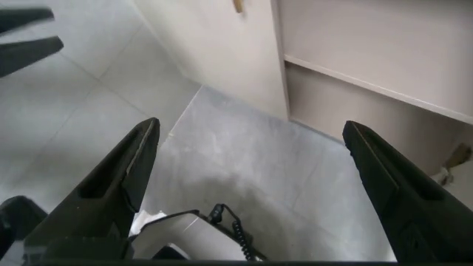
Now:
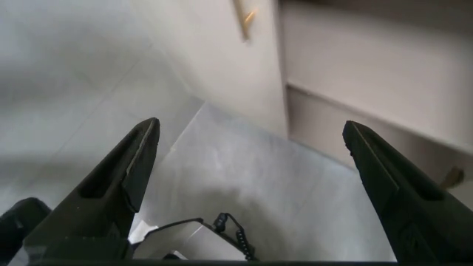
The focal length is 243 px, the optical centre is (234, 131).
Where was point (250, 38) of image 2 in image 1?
[245, 10]
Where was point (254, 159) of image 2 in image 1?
[253, 142]
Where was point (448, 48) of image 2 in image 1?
[460, 16]
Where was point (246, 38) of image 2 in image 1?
[240, 10]
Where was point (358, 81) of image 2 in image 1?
[361, 56]
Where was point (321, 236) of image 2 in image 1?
[322, 217]
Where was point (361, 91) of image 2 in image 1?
[364, 67]
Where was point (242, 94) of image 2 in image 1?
[238, 75]
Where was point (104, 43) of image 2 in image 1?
[90, 24]
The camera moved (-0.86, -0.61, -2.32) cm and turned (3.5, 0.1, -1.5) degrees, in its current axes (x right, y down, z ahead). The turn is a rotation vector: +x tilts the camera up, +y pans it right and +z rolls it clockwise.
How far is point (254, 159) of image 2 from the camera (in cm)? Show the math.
In image 1: (253, 142)
Lens distortion: small
Corrected for the turn = (253, 142) rotated by (-3.5, -0.1, 1.5) degrees = (252, 157)
Parallax in x = 252 − 254 = -2 px, too small to triangulate
Depth by eye ≈ 92.4 cm
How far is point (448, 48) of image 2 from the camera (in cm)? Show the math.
In image 1: (460, 16)
Lens distortion: small
Corrected for the turn = (460, 16) rotated by (-3.5, -0.1, 1.5) degrees = (456, 40)
Parallax in x = 456 − 448 = 8 px, too small to triangulate
Depth by eye ≈ 46.7 cm
